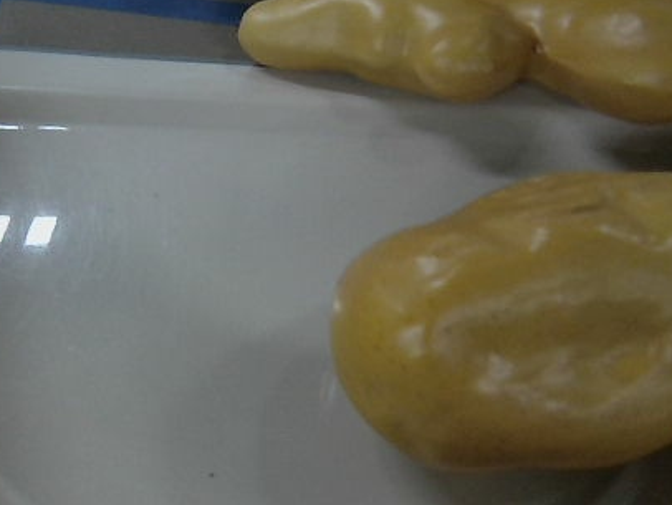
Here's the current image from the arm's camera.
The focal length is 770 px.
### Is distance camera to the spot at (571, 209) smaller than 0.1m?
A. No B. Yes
A. No

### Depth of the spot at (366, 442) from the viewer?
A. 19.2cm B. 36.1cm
A. 19.2cm

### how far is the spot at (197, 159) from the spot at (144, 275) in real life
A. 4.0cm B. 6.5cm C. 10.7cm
A. 4.0cm

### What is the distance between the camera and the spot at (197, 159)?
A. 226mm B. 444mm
A. 226mm

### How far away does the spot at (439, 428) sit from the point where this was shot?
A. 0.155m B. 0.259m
A. 0.155m

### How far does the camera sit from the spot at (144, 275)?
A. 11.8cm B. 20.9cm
B. 20.9cm

